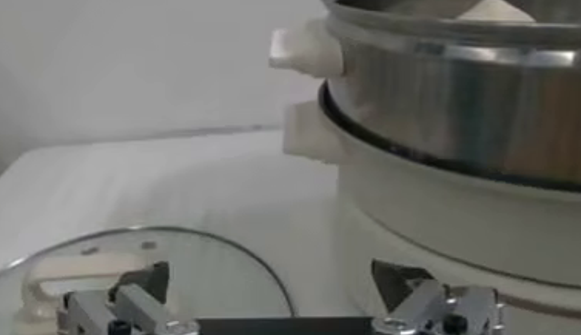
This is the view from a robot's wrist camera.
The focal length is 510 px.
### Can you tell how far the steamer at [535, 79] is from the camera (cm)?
about 21.8 centimeters

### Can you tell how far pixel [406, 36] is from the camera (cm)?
about 24.7 centimeters

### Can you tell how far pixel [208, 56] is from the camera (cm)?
about 66.2 centimeters

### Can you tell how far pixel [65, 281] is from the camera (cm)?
about 33.3 centimeters

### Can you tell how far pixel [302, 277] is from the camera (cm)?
about 42.2 centimeters

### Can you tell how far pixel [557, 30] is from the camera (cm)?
about 20.8 centimeters

